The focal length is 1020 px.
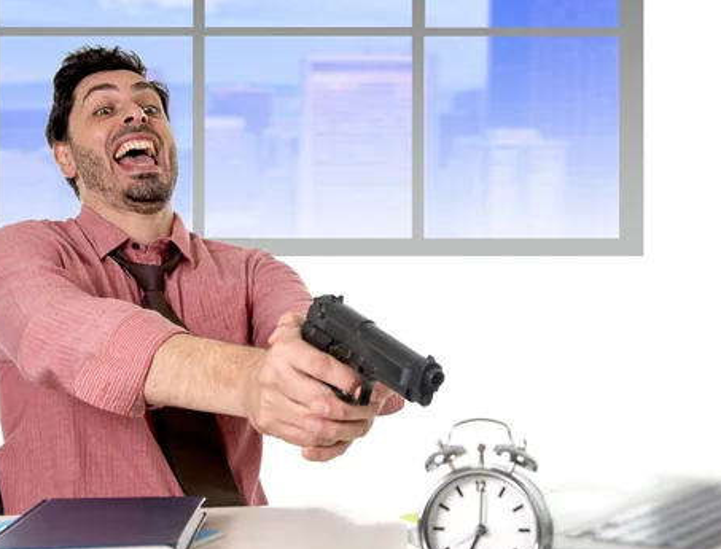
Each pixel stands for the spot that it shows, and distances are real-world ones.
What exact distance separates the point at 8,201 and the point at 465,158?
1.95 metres

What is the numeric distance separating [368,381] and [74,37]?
352 centimetres

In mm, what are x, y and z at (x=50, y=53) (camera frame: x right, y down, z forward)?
(-1321, -942, 4343)

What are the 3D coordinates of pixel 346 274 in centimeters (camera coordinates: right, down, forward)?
(-6, 0, 416)

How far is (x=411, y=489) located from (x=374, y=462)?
184 millimetres

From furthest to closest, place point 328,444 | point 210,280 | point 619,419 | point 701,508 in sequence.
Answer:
point 619,419 → point 210,280 → point 328,444 → point 701,508

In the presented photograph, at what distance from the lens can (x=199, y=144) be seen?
4277mm

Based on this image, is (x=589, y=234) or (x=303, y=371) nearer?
(x=303, y=371)

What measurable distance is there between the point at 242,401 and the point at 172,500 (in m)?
0.22

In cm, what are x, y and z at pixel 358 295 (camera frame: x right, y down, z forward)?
(-1, 8, 414)

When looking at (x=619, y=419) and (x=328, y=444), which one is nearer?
(x=328, y=444)

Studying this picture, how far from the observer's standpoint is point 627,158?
422 centimetres

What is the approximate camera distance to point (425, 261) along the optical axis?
13.7 ft

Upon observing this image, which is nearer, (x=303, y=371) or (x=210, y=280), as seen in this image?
(x=303, y=371)

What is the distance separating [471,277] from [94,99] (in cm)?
212

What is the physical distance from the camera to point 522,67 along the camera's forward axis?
4.54 metres

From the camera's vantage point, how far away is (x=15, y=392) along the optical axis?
6.29ft

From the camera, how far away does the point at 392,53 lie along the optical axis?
4367 mm

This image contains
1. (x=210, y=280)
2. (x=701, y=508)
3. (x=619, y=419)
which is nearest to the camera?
(x=701, y=508)

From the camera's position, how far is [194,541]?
3.87ft

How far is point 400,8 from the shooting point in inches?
171

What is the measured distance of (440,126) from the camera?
451 centimetres

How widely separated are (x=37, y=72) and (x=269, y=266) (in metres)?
2.52
